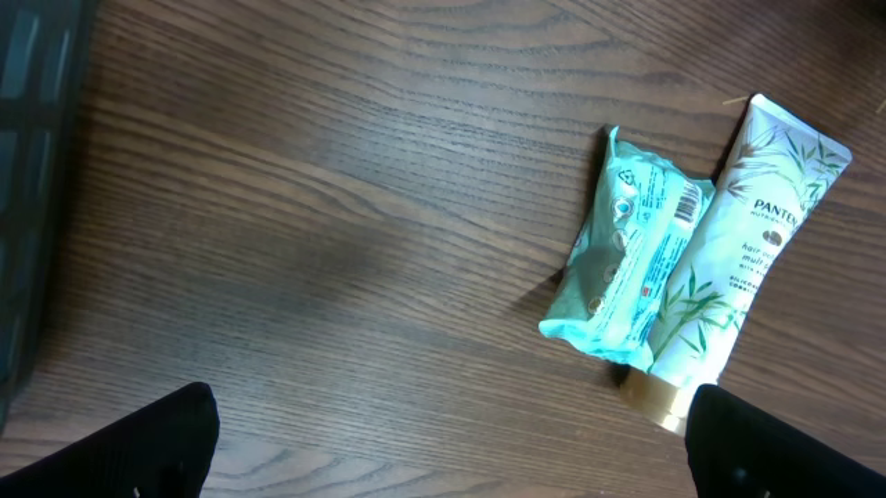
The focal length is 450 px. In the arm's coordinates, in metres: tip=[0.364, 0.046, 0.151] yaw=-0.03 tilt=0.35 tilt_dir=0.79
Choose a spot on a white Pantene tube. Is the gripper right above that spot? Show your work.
White Pantene tube: pixel (785, 163)
Where the gripper would land: (373, 253)
Offset right in the image: about 0.250 m
Offset up in the image: about 0.052 m
Image right, in the arm's axes = (cos(yaw), sin(yaw)) = (cos(-0.03), sin(-0.03)) = (1.000, -0.030)
Image up, in the arm's axes = (-sin(yaw), cos(yaw)) = (0.030, 1.000)
Move = offset right * image right + offset up * image up = 0.250 * (1.000, -0.030) + 0.052 * (0.030, 1.000) = (0.252, 0.044) m
New position = tip + move = (0.364, 0.046) + (0.252, 0.044) = (0.616, 0.090) m
Distance to move = sqrt(0.252^2 + 0.044^2) = 0.256 m
Lined up (within 0.02 m)? 0.256 >= 0.02, so no
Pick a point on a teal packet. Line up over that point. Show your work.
Teal packet: pixel (651, 202)
Where the gripper would land: (373, 253)
Offset right in the image: about 0.148 m
Offset up in the image: about 0.029 m
Image right, in the arm's axes = (cos(yaw), sin(yaw)) = (cos(-0.03), sin(-0.03)) = (1.000, -0.030)
Image up, in the arm's axes = (-sin(yaw), cos(yaw)) = (0.030, 1.000)
Move = offset right * image right + offset up * image up = 0.148 * (1.000, -0.030) + 0.029 * (0.030, 1.000) = (0.149, 0.025) m
New position = tip + move = (0.364, 0.046) + (0.149, 0.025) = (0.513, 0.071) m
Distance to move = sqrt(0.149^2 + 0.025^2) = 0.151 m
Already lined up (within 0.02 m)? 0.151 >= 0.02, so no
